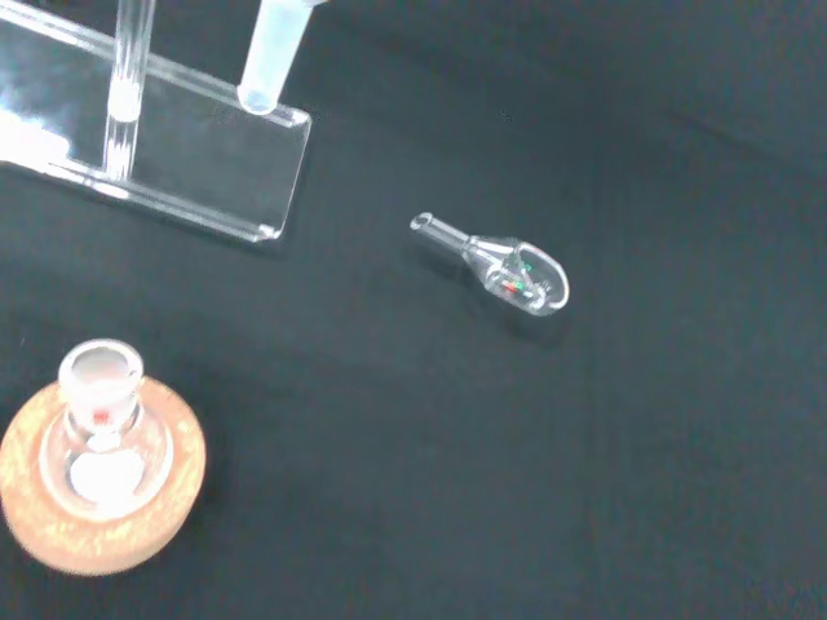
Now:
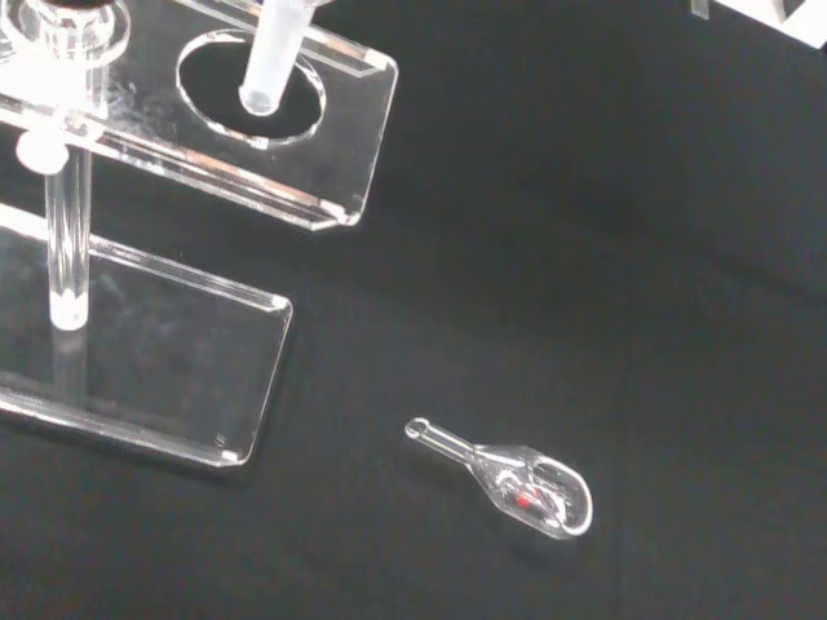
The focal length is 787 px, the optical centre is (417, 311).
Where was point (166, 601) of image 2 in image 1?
[219, 333]
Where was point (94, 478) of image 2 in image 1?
[153, 239]
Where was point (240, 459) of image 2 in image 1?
[275, 232]
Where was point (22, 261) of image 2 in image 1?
[79, 67]
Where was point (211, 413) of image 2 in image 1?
[246, 199]
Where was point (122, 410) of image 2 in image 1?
[172, 189]
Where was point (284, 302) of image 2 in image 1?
[304, 118]
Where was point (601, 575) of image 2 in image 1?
[575, 347]
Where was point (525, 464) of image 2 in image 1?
[512, 250]
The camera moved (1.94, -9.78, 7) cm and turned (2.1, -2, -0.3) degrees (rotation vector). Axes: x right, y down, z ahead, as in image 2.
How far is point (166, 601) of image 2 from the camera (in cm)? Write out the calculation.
In image 1: (219, 333)
Lens distortion: small
Corrected for the turn = (219, 333) rotated by (-2.1, 2, 0.3) degrees = (247, 361)
Disparity in y = 361 - 601 = -240 px
Pixels from centre = 361 - 311 = 50 px
Depth = (focal length × move down - pixels from centre × move ahead) / disparity = (787 × (-9.78) - 50 × 7) / (-240) = (-7696.86 - 350) / (-240) = -8046.86 / (-240) = 33.5 cm
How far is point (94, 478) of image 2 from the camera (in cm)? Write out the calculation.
In image 1: (153, 239)
Lens distortion: small
Corrected for the turn = (153, 239) rotated by (-2.1, 2, 0.3) degrees = (184, 267)
Disparity in y = 267 - 478 = -211 px
Pixels from centre = 267 - 311 = -44 px
Depth = (focal length × move down - pixels from centre × move ahead) / disparity = (787 × (-9.78) - (-44) × 7) / (-211) = (-7696.86 - (-308)) / (-211) = -7388.86 / (-211) = 35.0 cm
